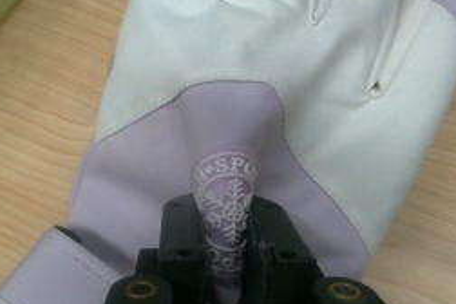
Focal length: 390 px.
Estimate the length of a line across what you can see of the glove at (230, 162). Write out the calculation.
Real size ≈ 8.6 cm
Edges: (102, 102), (382, 234)
Size in pixels = √((382 - 102)² + (234 - 102)²) = 310 px
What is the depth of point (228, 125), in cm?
9.0
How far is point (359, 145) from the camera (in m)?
0.096
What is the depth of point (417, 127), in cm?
9.7
